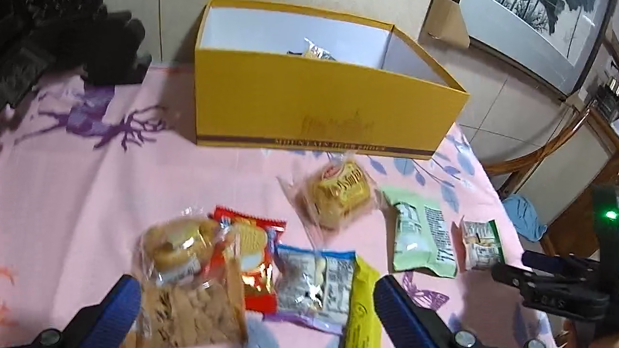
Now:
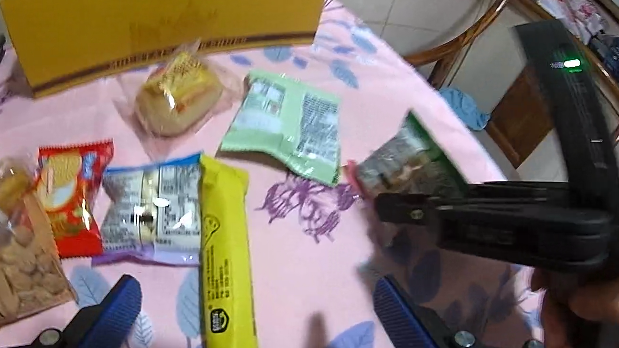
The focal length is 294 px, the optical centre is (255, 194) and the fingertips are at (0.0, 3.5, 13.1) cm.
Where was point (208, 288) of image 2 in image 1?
out of view
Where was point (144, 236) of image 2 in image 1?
[312, 309]
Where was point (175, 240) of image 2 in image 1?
[331, 315]
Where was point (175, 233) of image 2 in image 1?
[333, 311]
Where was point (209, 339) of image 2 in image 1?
out of view
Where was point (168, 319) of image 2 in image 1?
out of view
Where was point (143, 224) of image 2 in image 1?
[314, 300]
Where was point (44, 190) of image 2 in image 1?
[231, 252]
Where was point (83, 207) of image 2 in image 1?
[267, 276]
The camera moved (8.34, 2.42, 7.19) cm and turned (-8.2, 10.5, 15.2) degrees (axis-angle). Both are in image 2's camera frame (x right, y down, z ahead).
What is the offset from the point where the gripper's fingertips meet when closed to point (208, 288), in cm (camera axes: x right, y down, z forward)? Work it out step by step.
In image 1: out of view, so can't triangulate
Estimated depth ≈ 14.1 cm
Right of the camera ≈ -2.3 cm
Down from the camera ≈ 4.7 cm
From the fingertips = (right, down, depth) - fingertips = (-2.3, 4.7, 14.1) - (0.0, 3.5, 13.1) = (-2.3, 1.2, 1.0) cm
Between the fingers? maybe
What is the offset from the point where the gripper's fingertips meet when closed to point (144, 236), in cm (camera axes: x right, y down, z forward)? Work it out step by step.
In image 1: (312, 309)
Lens distortion: too large to triangulate
Estimated depth ≈ 15.7 cm
Right of the camera ≈ -6.2 cm
Down from the camera ≈ 2.4 cm
From the fingertips = (right, down, depth) - fingertips = (-6.2, 2.4, 15.7) - (0.0, 3.5, 13.1) = (-6.2, -1.1, 2.6) cm
Between the fingers? no
